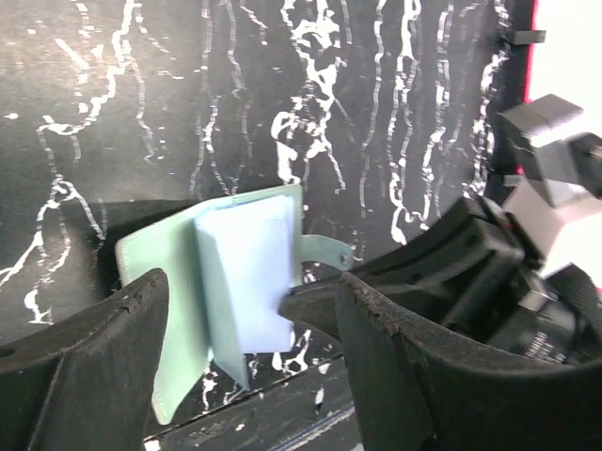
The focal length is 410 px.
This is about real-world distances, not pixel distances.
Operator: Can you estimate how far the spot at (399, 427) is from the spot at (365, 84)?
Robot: They're about 29.3 centimetres apart.
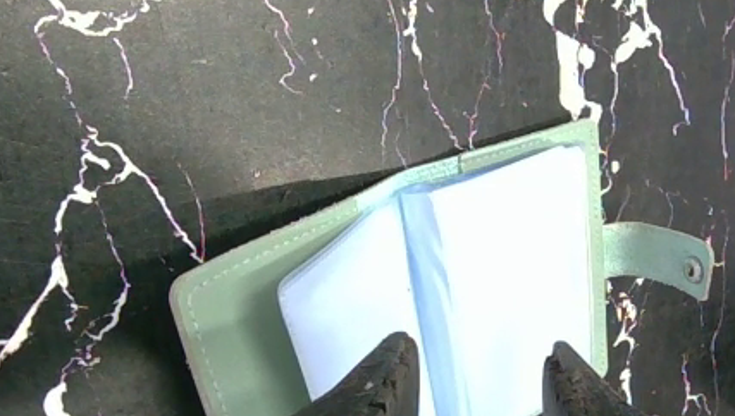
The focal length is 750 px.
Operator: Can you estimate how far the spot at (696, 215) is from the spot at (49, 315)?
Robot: They're about 24.0 centimetres apart.
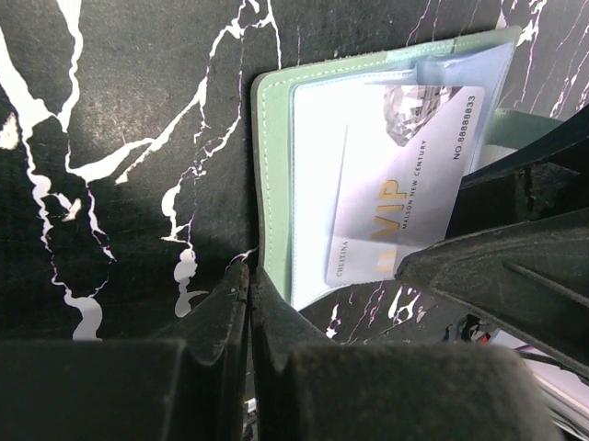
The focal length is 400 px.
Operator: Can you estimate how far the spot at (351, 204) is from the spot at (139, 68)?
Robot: They're about 9.7 centimetres apart.
